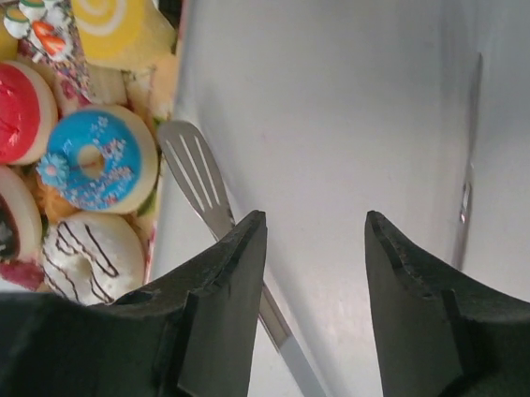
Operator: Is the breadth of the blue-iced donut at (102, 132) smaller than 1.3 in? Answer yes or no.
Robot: No
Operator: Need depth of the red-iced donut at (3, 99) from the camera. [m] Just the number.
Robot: 0.247
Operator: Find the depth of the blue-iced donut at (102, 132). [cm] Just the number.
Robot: 23.2
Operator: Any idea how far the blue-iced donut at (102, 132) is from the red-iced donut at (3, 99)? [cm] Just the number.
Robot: 7.6
